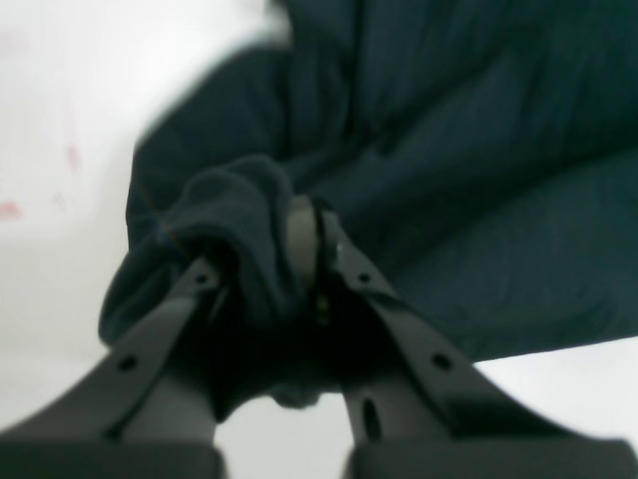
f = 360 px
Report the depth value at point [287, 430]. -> Approximately 24.4 centimetres.
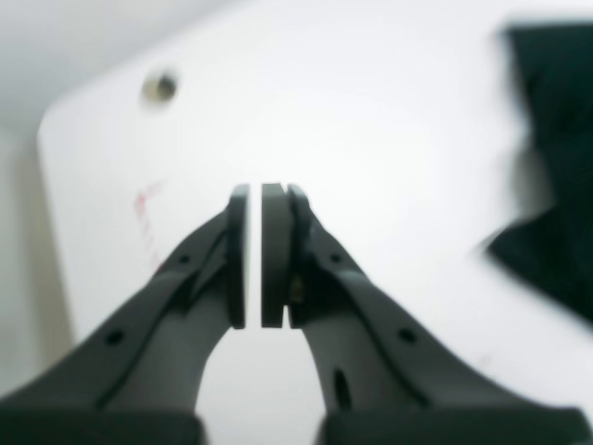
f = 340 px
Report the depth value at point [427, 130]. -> Approximately 37.6 centimetres.
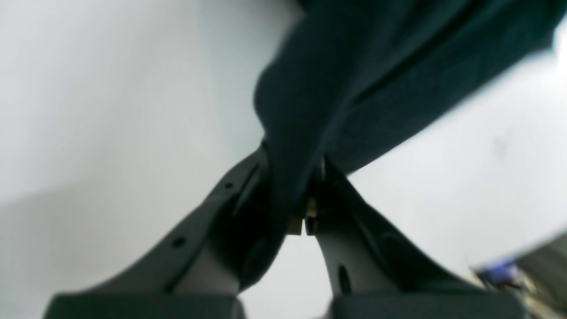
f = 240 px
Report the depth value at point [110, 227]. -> Approximately 16.6 centimetres.
